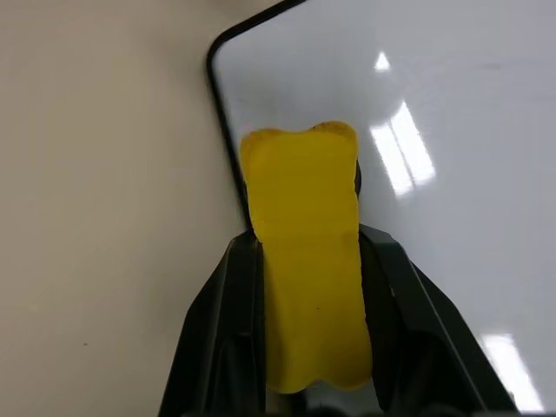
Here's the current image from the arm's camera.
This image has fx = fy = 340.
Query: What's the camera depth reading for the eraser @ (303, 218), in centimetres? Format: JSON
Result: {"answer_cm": 8.5}
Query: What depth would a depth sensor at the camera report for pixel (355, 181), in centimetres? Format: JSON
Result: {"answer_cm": 9.5}
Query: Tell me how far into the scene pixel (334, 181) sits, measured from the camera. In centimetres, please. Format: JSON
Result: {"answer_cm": 8.8}
